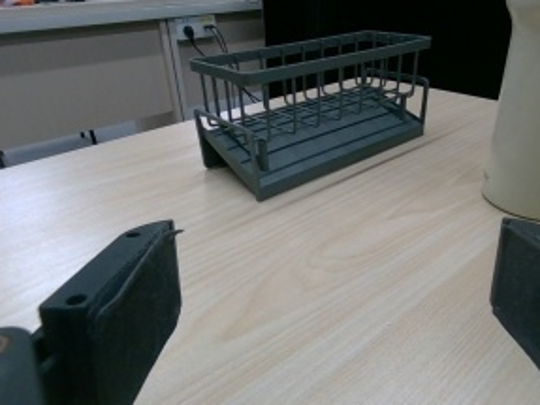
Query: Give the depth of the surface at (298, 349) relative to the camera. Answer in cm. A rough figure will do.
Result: Its depth is about 20 centimeters.
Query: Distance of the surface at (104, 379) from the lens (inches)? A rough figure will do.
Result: Approximately 3 inches.
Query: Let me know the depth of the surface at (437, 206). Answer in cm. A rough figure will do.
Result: It's roughly 32 centimeters from the lens.
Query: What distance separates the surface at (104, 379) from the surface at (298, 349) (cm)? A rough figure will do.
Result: 15 centimeters or so.
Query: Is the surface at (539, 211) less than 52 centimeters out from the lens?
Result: Yes.
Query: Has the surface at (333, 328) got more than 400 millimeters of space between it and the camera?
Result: No.
